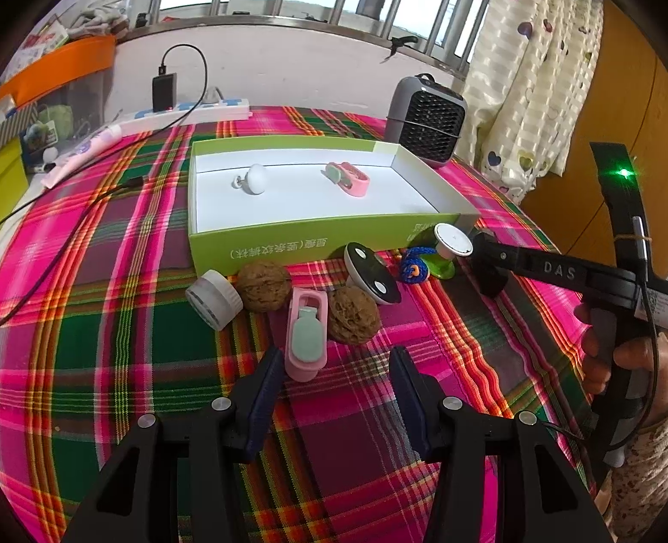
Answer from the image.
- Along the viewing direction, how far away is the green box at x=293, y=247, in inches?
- around 6.1 inches
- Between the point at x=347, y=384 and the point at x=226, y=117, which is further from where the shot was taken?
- the point at x=226, y=117
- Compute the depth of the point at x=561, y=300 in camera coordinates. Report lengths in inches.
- around 8.9 inches
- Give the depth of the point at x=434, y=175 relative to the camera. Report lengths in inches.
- around 10.2 inches
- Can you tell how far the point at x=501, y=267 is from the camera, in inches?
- around 6.8 inches
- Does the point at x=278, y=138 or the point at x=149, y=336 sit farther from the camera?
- the point at x=278, y=138
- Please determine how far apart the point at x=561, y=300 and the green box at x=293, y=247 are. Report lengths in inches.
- around 12.0 inches
